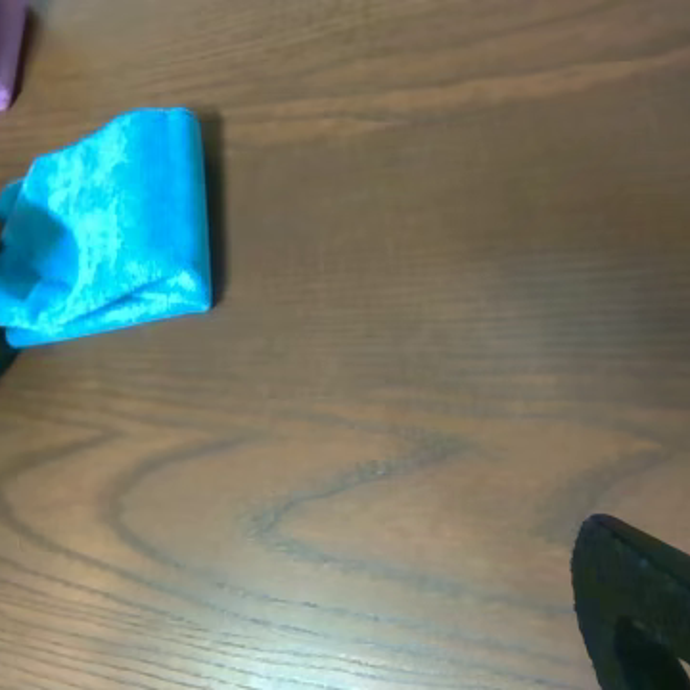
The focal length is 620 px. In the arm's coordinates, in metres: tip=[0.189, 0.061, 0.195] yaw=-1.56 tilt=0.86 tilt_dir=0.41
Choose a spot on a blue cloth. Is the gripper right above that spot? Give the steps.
Blue cloth: pixel (98, 269)
Spot straight below the gripper: (454, 569)
Gap right in the picture ≈ -0.179 m
Gap up in the picture ≈ 0.165 m
Picture right, in the arm's axes = (cos(yaw), sin(yaw)) = (cos(-1.56), sin(-1.56)) = (0.011, -1.000)
Picture up, in the arm's axes = (-sin(yaw), cos(yaw)) = (1.000, 0.011)
Move = gap right * picture right + gap up * picture up = -0.179 * (0.011, -1.000) + 0.165 * (1.000, 0.011) = (0.163, 0.181) m
New position = tip + move = (0.189, 0.061) + (0.163, 0.181) = (0.352, 0.242) m
Distance to move = sqrt(0.163^2 + 0.181^2) = 0.244 m
Lined up (within 0.02 m)? 0.244 >= 0.02, so no
